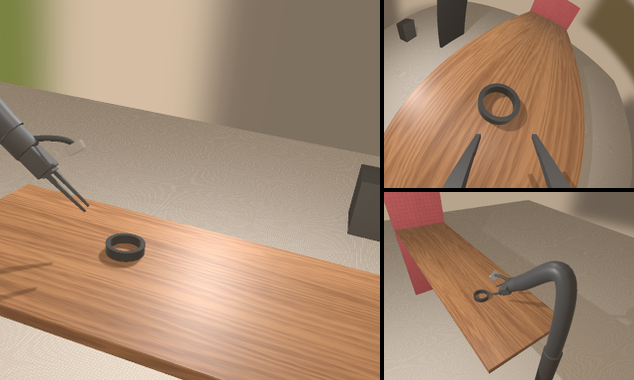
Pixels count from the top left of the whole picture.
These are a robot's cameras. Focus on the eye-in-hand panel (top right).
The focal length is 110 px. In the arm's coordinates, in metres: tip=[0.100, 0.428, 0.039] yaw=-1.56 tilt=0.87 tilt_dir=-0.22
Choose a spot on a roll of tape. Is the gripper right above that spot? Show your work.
Roll of tape: at (502, 90)
Spot straight below the gripper: (492, 145)
Gap right in the picture ≈ 0.014 m
Gap up in the picture ≈ 0.132 m
Picture right, in the arm's axes = (cos(yaw), sin(yaw)) = (cos(-1.56), sin(-1.56)) = (0.011, -1.000)
Picture up, in the arm's axes = (-sin(yaw), cos(yaw)) = (1.000, 0.011)
Move = gap right × picture right + gap up × picture up = 0.014 × (0.011, -1.000) + 0.132 × (1.000, 0.011) = (0.132, -0.013) m
Goal = tip + move = (0.100, 0.428) + (0.132, -0.013) = (0.232, 0.415) m
Length of the move = √(0.132² + (-0.013)²) = 0.133 m
Lined up (within 0.02 m)? 0.133 ≥ 0.02, so no
